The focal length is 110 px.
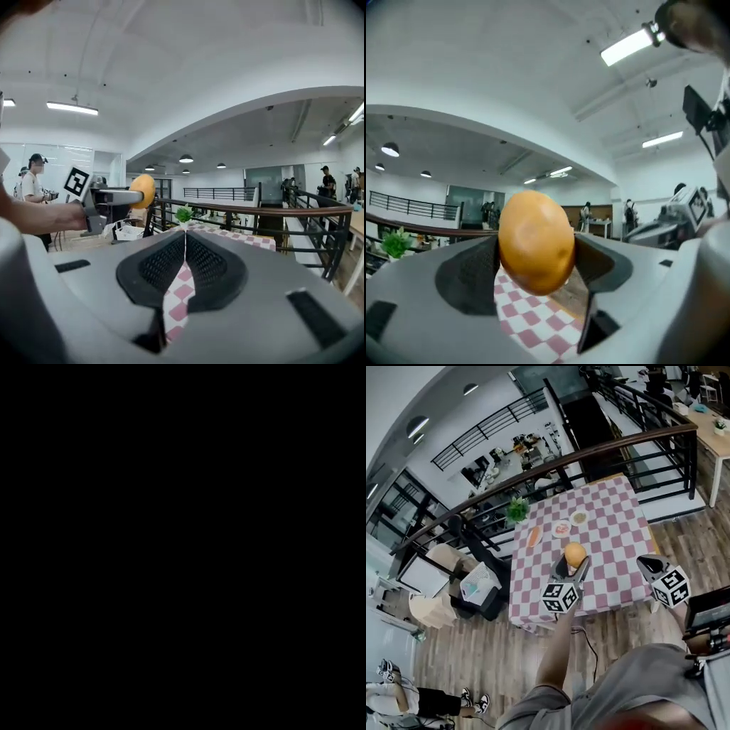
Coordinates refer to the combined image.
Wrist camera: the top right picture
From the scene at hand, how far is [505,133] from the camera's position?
121.6 centimetres

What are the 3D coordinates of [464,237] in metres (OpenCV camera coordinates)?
(-0.778, 0.528, 0.769)

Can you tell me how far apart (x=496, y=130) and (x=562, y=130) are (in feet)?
4.336

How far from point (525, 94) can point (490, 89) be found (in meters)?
0.604

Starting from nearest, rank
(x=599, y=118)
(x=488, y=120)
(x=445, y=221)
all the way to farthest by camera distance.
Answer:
(x=488, y=120)
(x=599, y=118)
(x=445, y=221)

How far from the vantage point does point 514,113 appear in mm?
1329

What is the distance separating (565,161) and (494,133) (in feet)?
4.363

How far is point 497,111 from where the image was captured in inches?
45.75

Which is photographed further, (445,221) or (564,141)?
(445,221)

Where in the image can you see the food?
[535,242]

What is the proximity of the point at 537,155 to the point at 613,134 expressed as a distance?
9.795 feet

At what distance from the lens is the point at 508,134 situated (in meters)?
1.248

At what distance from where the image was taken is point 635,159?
3679 millimetres

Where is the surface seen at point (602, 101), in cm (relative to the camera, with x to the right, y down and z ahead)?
(124.9, -177.0, 197.6)

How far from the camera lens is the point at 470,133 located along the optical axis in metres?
2.871

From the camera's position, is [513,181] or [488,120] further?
[513,181]

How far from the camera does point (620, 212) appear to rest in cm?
373.8

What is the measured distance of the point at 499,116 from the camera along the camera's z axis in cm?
116.9
